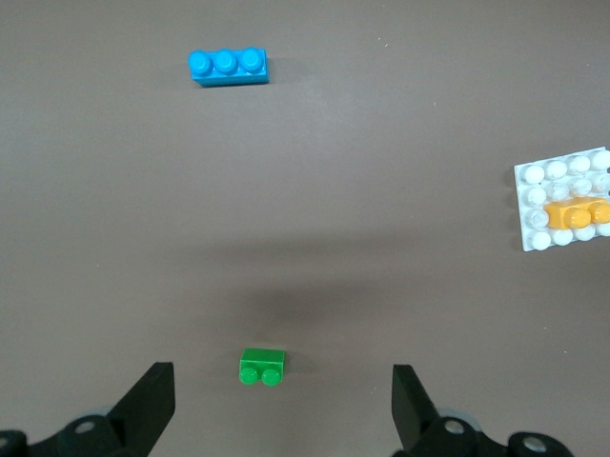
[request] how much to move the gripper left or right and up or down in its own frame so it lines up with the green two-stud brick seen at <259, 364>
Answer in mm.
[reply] In the tool frame, pointing the fingers straight at the green two-stud brick seen at <259, 364> calls for a shift of 60 millimeters left and 159 millimeters down.
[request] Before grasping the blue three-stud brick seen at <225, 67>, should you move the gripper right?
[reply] No.
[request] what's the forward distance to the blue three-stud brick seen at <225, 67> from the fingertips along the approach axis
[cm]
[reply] Something like 30.5 centimeters.
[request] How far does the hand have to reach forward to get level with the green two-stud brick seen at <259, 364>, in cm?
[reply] 35.3 centimeters or so.
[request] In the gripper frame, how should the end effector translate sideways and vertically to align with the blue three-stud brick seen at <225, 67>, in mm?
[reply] It's 91 millimeters left and 238 millimeters up in the gripper's frame.
